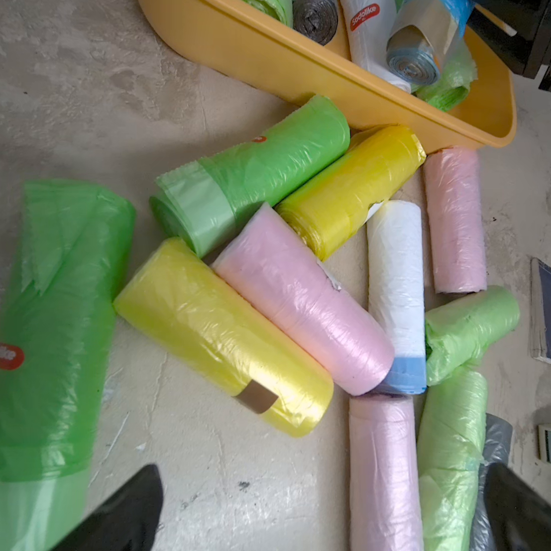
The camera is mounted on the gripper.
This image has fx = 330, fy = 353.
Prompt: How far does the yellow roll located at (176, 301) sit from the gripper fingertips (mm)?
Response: Right now, the yellow roll located at (176, 301) is 108 millimetres from the gripper tips.

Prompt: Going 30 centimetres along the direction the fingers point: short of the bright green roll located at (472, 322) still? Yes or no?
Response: No.

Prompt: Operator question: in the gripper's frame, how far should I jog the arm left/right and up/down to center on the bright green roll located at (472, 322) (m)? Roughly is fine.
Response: To center the bright green roll located at (472, 322) on the tool axis, the gripper moves 0.13 metres to the right and 0.07 metres down.

